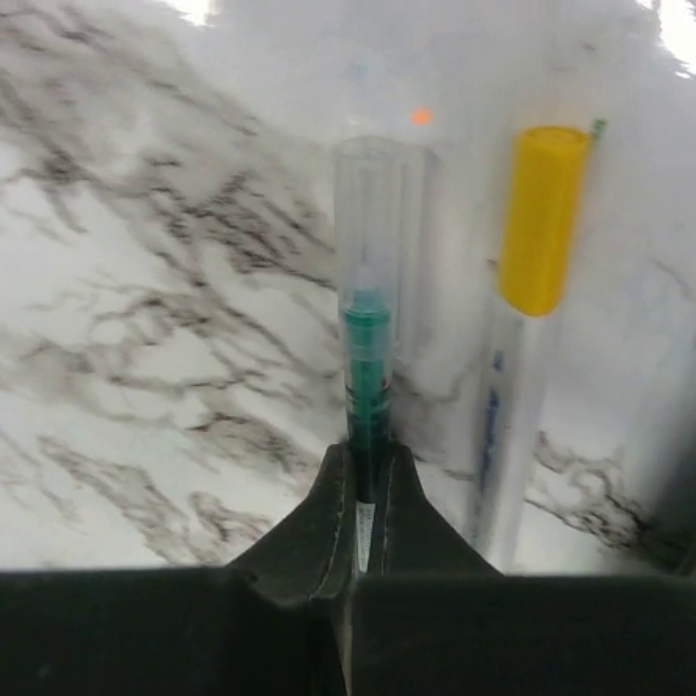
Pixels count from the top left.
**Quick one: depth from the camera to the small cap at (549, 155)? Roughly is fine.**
about 10 cm

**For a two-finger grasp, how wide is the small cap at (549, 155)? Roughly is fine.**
about 1 cm

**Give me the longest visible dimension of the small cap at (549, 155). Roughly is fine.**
about 3 cm

